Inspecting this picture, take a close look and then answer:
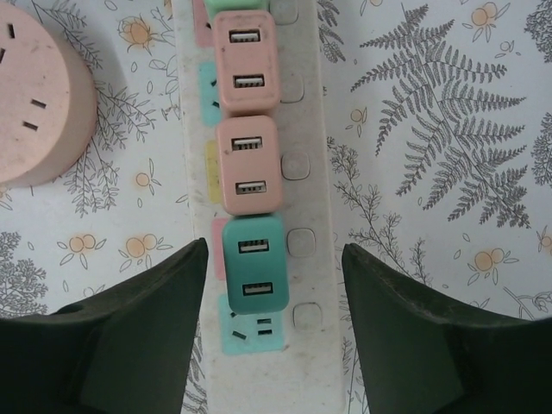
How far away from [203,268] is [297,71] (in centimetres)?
11.5

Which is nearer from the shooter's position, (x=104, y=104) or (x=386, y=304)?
(x=386, y=304)

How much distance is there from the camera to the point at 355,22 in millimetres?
211

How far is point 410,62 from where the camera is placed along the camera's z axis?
0.21 m

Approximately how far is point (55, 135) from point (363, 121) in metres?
0.18

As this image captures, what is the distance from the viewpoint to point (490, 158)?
217 millimetres

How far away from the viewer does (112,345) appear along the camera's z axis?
66 mm

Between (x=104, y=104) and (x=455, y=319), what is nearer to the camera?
(x=455, y=319)

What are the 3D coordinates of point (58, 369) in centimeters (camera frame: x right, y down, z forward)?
(-3.6, 2.7, 5.5)

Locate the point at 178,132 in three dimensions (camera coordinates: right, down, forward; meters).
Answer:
(-0.062, -0.046, 0.211)

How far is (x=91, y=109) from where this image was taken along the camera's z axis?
20.1cm

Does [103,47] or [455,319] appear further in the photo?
[103,47]

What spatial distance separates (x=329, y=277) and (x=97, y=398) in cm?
13.7

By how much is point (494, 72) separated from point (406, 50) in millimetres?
59

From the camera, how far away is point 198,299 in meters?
0.14

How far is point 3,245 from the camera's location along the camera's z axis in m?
0.21

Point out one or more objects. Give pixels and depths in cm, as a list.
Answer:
- seated teal plug [254,263]: 14.0 cm

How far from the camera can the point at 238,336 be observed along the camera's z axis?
0.19 meters
